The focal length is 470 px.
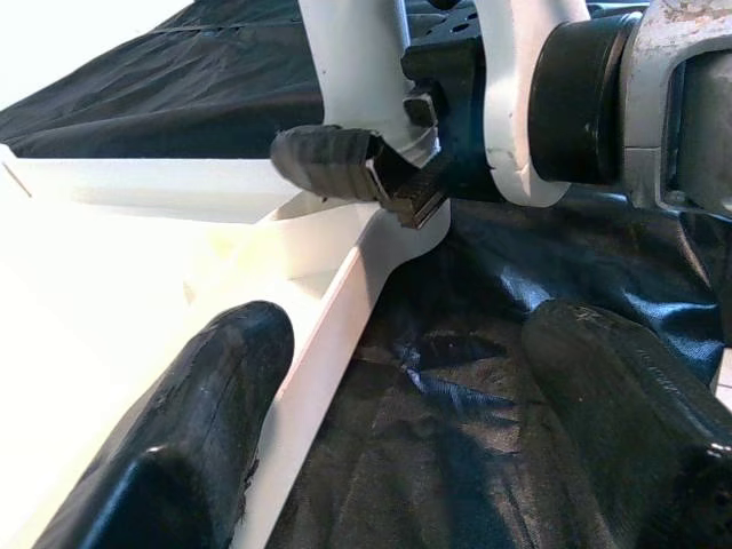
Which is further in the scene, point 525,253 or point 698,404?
point 525,253

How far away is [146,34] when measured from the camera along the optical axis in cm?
74.6

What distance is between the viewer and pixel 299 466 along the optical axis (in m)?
0.15

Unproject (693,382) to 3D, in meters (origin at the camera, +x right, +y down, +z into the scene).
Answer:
(0.045, 0.015, 0.064)

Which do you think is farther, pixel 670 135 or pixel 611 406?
pixel 670 135

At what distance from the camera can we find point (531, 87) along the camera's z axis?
0.12 m

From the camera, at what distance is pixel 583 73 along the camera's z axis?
0.375 ft

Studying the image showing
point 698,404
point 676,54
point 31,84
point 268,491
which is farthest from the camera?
point 31,84

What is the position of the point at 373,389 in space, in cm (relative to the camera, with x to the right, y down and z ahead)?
(0.1, 4.3, 17.4)

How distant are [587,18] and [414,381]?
129mm

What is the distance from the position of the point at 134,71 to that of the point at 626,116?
679mm

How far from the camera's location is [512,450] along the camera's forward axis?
0.14 m

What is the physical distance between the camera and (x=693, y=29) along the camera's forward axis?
3.81 inches

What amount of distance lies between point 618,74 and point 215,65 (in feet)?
1.83

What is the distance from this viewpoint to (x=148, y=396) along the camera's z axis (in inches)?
2.60

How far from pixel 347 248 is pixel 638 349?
148 millimetres

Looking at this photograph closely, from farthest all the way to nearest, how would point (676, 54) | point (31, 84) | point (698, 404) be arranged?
point (31, 84)
point (676, 54)
point (698, 404)

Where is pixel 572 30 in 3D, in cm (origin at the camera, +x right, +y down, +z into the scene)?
(5.3, -6.4, 12.0)

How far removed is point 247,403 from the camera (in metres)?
0.08

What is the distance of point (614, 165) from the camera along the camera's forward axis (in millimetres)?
120

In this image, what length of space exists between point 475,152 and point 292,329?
0.255 ft

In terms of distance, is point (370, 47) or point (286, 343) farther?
point (370, 47)
